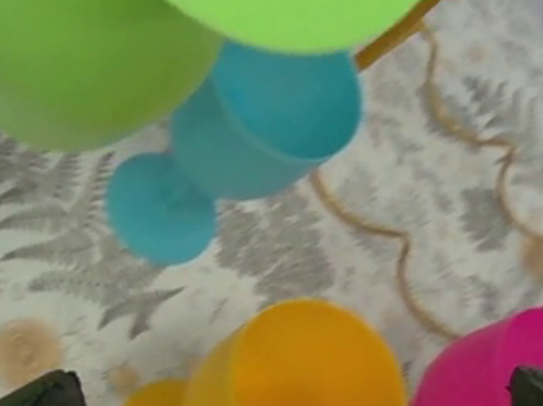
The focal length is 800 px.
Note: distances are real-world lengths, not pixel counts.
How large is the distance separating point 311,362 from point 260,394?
0.039 metres

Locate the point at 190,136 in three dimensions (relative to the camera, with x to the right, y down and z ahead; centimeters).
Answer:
(-3.8, -3.1, 38.4)

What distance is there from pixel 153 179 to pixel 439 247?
0.234 m

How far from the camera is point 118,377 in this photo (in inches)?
17.90

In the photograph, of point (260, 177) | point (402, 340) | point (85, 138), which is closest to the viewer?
point (85, 138)

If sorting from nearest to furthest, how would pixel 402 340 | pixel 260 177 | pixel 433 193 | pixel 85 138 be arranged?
pixel 85 138 → pixel 260 177 → pixel 402 340 → pixel 433 193

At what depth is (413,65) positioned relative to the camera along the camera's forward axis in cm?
67.9

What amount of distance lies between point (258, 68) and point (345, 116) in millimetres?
53

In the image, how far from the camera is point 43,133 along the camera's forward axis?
25.0 centimetres

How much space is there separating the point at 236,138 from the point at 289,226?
0.202 m

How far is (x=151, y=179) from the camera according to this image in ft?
1.684

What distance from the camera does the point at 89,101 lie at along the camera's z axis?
22.4 centimetres

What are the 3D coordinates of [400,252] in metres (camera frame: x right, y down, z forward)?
(0.097, 0.038, 0.594)

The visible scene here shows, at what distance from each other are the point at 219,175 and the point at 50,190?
0.455ft

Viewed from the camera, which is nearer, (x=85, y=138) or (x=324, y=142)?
(x=85, y=138)

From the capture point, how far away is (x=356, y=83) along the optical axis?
399 mm

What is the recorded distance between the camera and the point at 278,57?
16.42 inches

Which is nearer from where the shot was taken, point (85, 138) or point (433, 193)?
point (85, 138)

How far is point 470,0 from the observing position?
75.0 cm

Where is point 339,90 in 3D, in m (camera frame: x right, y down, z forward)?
(0.034, -0.055, 0.406)

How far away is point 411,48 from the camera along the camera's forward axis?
684 mm

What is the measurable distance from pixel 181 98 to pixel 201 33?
0.034 m
